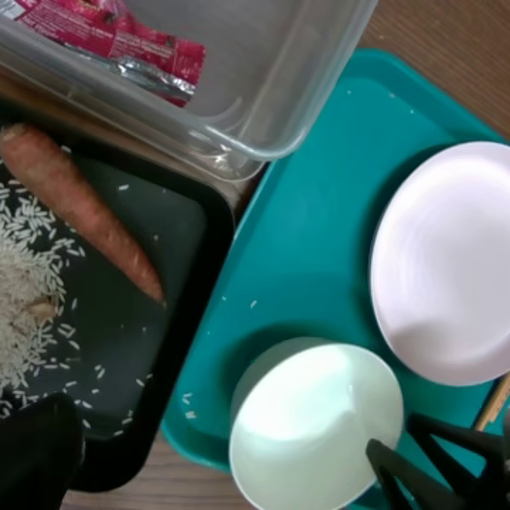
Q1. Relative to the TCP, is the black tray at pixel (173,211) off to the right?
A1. no

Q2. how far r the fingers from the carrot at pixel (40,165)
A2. Distance is 21.5 centimetres.

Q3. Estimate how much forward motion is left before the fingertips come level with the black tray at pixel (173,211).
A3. About 19.9 centimetres along the axis.

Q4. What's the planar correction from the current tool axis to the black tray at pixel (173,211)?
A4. Move 8.0 centimetres to the left and 2.9 centimetres down.

